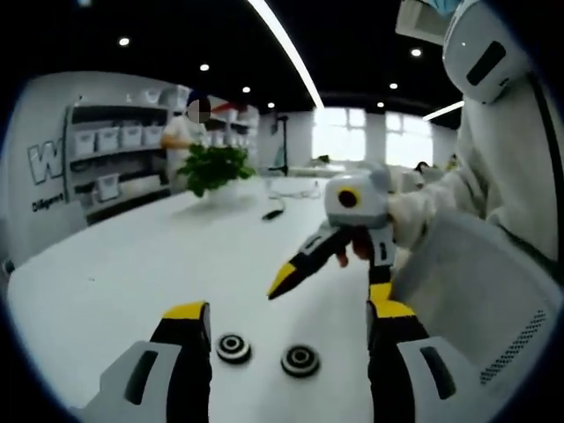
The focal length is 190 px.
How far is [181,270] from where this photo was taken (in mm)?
350

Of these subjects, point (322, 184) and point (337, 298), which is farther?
point (322, 184)

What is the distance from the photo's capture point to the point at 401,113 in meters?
3.975

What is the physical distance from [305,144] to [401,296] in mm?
5333

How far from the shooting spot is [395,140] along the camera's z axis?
4290mm

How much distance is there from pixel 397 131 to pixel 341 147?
174.6 centimetres

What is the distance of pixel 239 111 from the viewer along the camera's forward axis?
372.5cm

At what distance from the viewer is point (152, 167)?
228.5cm

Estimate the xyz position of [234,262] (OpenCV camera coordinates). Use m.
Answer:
(-0.113, 0.104, 0.398)

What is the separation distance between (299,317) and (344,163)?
16.574ft

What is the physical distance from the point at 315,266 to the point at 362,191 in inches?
4.16

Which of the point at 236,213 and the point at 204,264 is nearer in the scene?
the point at 204,264

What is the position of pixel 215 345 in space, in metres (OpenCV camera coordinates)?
(-0.092, 0.170, 0.191)

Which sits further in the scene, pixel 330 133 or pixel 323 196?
pixel 330 133

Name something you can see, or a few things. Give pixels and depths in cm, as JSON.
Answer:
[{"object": "potted plant", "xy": [216, 166], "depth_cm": 71.4}]

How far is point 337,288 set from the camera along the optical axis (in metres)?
0.311

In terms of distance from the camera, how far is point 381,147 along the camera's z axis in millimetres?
4481

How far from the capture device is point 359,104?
170.54 inches
